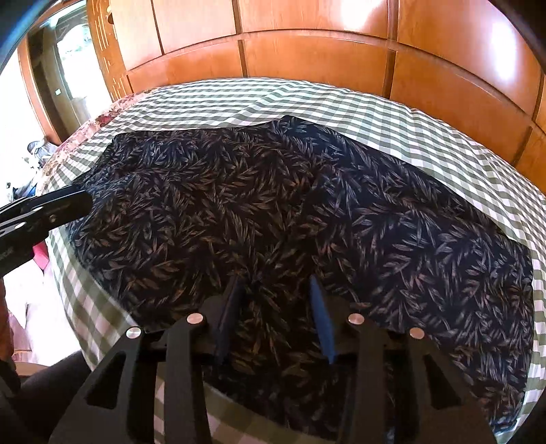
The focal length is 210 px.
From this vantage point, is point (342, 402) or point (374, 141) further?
point (374, 141)

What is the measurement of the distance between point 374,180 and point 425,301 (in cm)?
9.8

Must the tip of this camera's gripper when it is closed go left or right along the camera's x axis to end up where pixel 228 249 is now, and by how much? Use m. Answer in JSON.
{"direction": "left", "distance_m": 0.029}

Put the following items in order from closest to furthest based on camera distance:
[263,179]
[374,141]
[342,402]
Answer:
[342,402], [263,179], [374,141]

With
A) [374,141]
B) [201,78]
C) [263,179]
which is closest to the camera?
[263,179]

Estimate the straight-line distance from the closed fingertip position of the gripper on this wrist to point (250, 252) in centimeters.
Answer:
2.7

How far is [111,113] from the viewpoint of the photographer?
46.1 cm

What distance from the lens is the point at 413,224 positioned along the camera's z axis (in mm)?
120

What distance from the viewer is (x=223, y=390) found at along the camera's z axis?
81mm

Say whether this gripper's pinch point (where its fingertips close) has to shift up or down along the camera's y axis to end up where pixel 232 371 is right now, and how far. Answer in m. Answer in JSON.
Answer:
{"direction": "down", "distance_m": 0.033}

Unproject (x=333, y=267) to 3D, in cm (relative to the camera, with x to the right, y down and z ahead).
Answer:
(3.6, 2.3, 11.9)

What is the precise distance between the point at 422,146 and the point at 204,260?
0.925 feet

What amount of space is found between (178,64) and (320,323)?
0.839m

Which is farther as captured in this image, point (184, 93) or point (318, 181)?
point (184, 93)

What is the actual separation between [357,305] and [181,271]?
0.106 metres

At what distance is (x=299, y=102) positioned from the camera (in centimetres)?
29.4

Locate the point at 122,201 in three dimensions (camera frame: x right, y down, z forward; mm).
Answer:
(-136, -25, 156)

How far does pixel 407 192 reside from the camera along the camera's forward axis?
14.5 centimetres

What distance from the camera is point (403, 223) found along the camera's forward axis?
0.123 metres

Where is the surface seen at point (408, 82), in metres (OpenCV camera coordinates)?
(0.281, -0.302, 0.285)

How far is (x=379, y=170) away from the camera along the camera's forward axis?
0.153 meters

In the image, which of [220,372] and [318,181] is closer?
[220,372]

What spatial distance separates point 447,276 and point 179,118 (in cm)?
44.0

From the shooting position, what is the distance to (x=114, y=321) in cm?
11.4

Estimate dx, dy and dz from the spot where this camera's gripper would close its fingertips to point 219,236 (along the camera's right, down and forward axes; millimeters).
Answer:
(-37, -31, 11)

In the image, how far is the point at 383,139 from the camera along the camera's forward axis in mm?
215

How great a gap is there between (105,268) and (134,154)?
0.187m
